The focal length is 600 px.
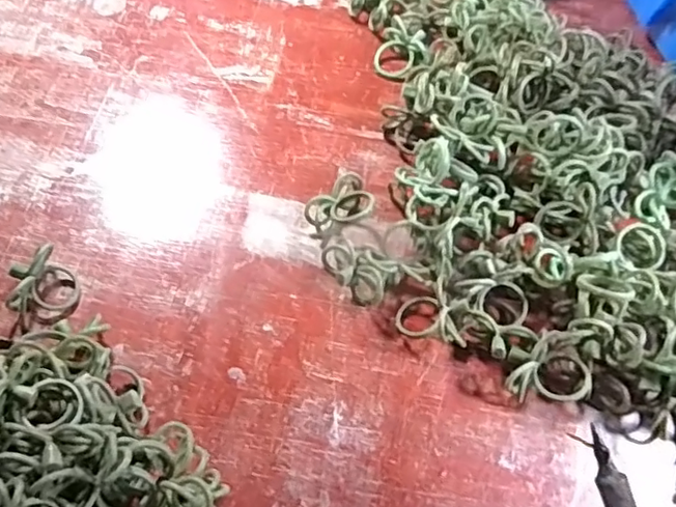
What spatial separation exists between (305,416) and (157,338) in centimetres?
7.6

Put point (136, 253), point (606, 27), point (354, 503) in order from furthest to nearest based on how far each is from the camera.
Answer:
point (606, 27) → point (136, 253) → point (354, 503)

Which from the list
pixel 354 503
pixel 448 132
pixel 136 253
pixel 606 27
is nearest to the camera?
pixel 354 503

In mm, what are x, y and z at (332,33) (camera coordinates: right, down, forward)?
(-5, -137, 379)

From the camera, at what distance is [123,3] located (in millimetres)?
363

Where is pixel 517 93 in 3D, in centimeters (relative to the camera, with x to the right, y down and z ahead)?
(9.4, -8.6, 34.2)

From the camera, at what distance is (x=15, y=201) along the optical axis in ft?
0.949

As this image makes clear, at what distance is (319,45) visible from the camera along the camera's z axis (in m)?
0.373

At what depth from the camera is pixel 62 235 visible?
0.285m

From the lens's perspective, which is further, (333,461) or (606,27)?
(606,27)

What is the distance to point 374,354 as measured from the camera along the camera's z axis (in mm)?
288

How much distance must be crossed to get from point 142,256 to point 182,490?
0.391 ft

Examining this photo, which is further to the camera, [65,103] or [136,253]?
[65,103]

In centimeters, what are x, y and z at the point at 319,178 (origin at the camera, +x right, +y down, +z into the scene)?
(-1.1, -4.0, 32.8)

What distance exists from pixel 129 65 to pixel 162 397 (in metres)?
0.198

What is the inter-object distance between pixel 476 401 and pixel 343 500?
0.076 metres

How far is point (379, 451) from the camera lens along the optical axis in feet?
0.878

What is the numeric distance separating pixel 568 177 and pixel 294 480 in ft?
0.631

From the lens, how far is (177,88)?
34.0cm

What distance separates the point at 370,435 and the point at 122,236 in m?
0.152

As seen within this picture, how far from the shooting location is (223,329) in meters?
0.280

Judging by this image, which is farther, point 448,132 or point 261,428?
point 448,132

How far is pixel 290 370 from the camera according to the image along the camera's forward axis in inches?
10.89
